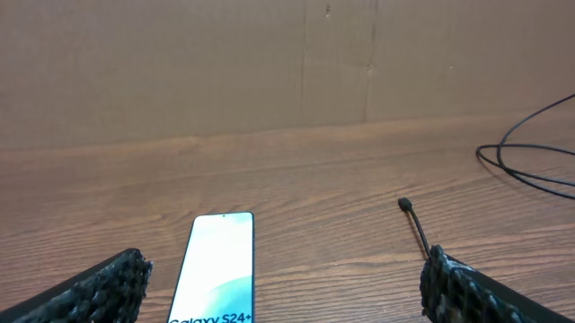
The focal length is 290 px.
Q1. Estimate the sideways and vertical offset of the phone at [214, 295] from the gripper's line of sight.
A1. left: 6.8 centimetres; down: 15.8 centimetres

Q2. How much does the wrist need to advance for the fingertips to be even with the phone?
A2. ~11.7 centimetres

